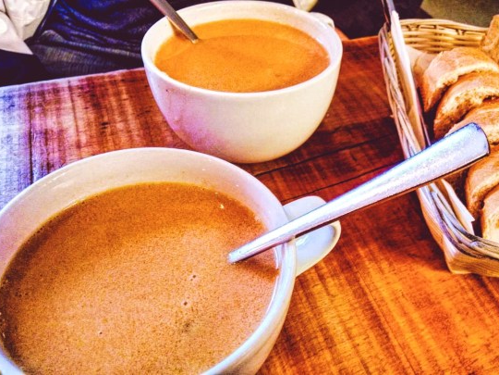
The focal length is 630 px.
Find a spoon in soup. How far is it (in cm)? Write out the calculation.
Position in the image: (381, 186)
Endpoints: (227, 260), (486, 138)
Size in pixels = sqrt((486 - 227)**2 + (260 - 138)**2) = 286 px
True size ~ 11.4 cm
Distance = focal length * true size / size in pixels = 630 * 11.4 / 286 = 25.1 cm
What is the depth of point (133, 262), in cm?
26.8
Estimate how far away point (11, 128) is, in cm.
38.7
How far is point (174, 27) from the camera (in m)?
0.380
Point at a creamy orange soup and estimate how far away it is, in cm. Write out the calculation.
Position in the image: (136, 285)
Endpoints: (0, 316), (272, 255)
Size in pixels = sqrt((272 - 0)**2 + (316 - 255)**2) = 279 px
True size ~ 11.5 cm
Distance = focal length * true size / size in pixels = 630 * 11.5 / 279 = 26.0 cm
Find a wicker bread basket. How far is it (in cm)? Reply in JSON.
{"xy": [440, 192], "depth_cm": 32.5}
